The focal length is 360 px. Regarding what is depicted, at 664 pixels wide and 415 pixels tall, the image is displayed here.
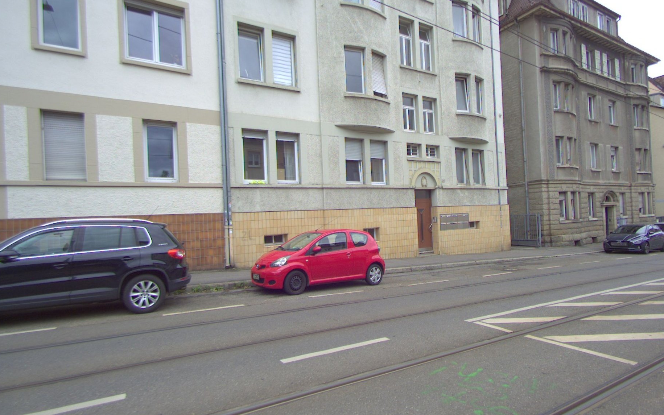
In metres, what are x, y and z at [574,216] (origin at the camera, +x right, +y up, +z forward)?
(14.79, -0.55, 21.42)

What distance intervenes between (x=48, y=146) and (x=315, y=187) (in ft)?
24.7

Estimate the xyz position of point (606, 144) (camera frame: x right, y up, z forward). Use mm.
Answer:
(19762, 4388, 25281)

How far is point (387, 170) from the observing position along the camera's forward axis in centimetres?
1441

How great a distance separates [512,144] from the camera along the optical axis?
22.1m

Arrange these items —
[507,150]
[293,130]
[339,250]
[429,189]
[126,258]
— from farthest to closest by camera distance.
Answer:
[507,150] > [429,189] > [293,130] > [339,250] > [126,258]

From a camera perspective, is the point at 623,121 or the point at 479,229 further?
the point at 623,121

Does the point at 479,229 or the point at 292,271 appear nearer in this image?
the point at 292,271

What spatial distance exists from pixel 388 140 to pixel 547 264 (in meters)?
7.22

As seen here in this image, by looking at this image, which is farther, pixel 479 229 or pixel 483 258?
pixel 479 229

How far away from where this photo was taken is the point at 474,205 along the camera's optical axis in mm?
16921

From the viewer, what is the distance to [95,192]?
31.3ft

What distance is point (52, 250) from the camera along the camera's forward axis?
19.8ft

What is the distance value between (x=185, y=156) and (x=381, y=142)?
750 centimetres

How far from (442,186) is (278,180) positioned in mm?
7689

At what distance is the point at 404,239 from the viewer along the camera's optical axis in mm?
14596

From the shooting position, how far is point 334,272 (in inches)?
345

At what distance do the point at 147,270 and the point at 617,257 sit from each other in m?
17.1

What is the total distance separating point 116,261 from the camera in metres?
6.35

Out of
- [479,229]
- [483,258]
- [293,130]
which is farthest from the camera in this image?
[479,229]

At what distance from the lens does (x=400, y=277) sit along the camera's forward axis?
1005cm

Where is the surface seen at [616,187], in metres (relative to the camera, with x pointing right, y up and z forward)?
(20.83, 1.41, 25.70)

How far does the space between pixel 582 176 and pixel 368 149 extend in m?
17.7
